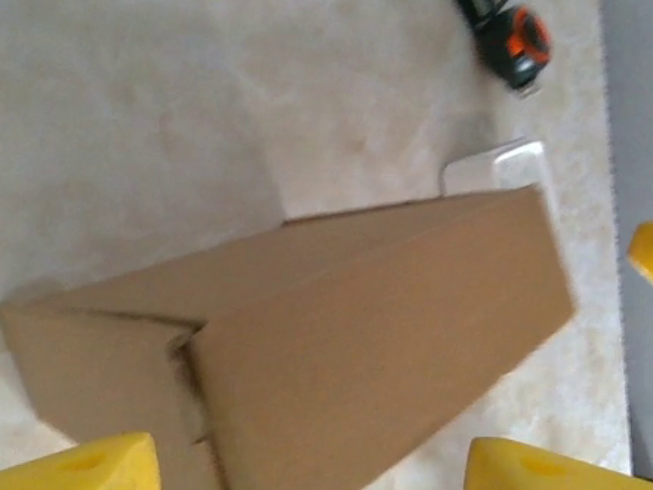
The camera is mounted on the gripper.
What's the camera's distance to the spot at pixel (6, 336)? 22.9 cm.
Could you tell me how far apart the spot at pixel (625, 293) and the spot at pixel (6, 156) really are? 67.3 cm.
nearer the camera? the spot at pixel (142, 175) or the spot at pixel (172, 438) The spot at pixel (172, 438).
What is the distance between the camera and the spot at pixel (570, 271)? 55.6 cm.
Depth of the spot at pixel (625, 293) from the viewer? 69.3 cm.
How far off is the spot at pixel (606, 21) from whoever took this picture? 69.7 cm.
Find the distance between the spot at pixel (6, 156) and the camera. 23.4 cm.
